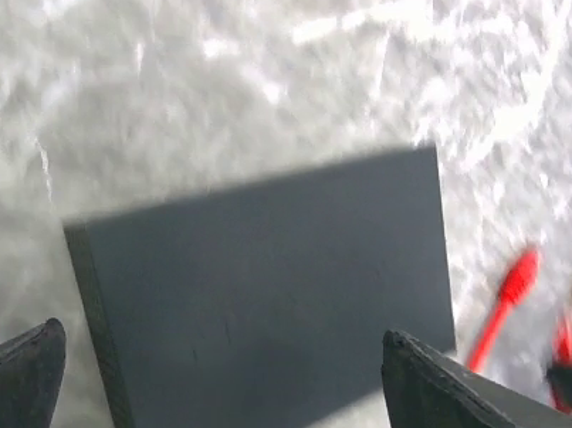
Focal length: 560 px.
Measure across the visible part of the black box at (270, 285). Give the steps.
Real size ≈ 9.6 cm
Edges: (248, 185), (303, 427)
Size in pixels = sqrt((303 - 248)^2 + (427 - 185)^2) = 248 px
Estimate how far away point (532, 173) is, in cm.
32.8
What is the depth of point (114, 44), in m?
0.190
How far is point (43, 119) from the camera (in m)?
0.180
